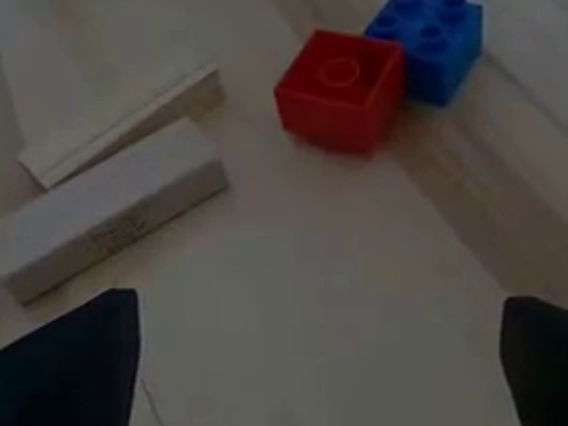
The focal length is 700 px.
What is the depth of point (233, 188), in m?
0.229
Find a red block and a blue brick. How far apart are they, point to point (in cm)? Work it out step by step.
Red block: pixel (338, 89), depth ~ 21.9 cm
Blue brick: pixel (435, 24), depth ~ 22.6 cm
Gap in the image plane ~ 3.9 cm
Depth gap = 22.6 - 21.9 = 0.7 cm
Straight-line distance = sqrt(gap in the image plane**2 + depth gap**2) = sqrt(3.9**2 + 0.7**2) = 4.0 cm
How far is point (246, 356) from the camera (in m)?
0.190
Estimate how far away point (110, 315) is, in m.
0.093
